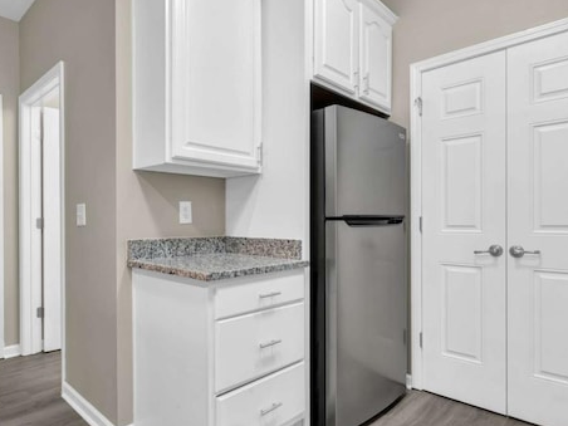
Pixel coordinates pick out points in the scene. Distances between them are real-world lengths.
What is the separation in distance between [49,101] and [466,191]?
318 cm

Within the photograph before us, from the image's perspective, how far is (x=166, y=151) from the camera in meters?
1.63

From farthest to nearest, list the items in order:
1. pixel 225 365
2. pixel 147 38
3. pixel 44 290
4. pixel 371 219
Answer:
pixel 44 290 → pixel 371 219 → pixel 147 38 → pixel 225 365

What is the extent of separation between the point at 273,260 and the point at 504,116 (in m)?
1.49

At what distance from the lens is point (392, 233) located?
226cm

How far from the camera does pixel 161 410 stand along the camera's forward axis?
1662 mm

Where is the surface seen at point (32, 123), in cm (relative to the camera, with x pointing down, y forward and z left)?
(-69, 288, 196)

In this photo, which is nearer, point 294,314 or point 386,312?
point 294,314

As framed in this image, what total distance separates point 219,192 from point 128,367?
40.9 inches

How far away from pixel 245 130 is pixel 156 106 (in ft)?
1.50

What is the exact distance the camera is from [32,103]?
2839 millimetres

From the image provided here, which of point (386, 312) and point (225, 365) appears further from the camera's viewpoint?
point (386, 312)

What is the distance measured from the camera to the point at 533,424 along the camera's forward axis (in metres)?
2.11

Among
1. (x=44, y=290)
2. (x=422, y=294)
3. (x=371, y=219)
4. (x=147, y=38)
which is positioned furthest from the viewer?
(x=44, y=290)

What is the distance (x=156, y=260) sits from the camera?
5.93ft

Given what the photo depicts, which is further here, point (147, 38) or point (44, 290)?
point (44, 290)

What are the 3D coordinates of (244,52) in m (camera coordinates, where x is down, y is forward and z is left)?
(-0.81, 1.96, 0.20)

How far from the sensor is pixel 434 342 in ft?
7.98

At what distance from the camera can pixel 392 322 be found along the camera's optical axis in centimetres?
226

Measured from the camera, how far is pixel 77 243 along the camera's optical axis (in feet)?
6.91

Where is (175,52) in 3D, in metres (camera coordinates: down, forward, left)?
(-0.69, 1.66, 0.47)

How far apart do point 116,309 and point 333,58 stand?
1.67 metres

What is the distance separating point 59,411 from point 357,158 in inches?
84.8
